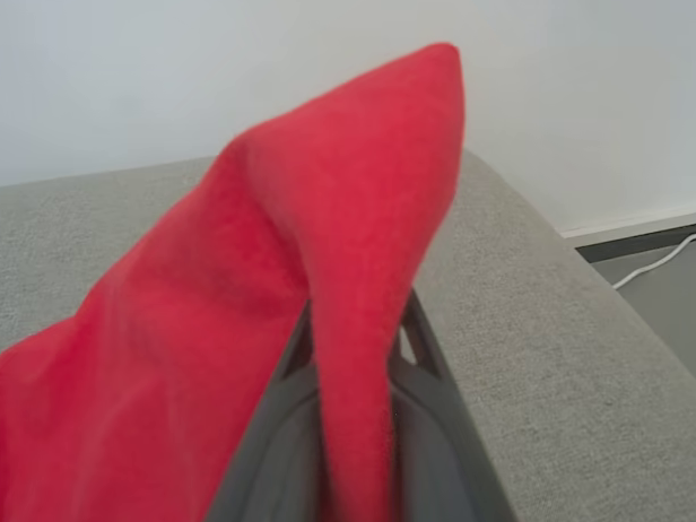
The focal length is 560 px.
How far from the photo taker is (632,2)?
1.761ft

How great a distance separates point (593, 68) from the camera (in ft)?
1.88

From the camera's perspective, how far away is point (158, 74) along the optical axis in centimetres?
49.7

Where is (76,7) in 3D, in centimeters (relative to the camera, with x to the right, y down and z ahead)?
(-21.5, -20.1, 45.6)

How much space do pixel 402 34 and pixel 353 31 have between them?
47mm

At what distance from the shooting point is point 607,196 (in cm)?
67.9

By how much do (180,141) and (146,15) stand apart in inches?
4.40

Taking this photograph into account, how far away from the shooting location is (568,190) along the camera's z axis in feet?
2.17

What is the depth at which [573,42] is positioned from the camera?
55.2 cm

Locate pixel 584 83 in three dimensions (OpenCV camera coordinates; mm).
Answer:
(251, -189, 581)

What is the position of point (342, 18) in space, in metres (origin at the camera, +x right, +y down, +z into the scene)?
(-0.004, -0.215, 0.499)

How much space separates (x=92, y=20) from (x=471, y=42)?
0.33m

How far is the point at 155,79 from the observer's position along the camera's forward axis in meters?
0.50

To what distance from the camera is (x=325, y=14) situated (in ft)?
1.62

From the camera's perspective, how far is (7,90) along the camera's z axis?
481mm

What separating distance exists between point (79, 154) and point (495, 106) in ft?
1.34

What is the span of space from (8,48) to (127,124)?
10.4 cm

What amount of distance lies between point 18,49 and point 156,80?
10.6 cm
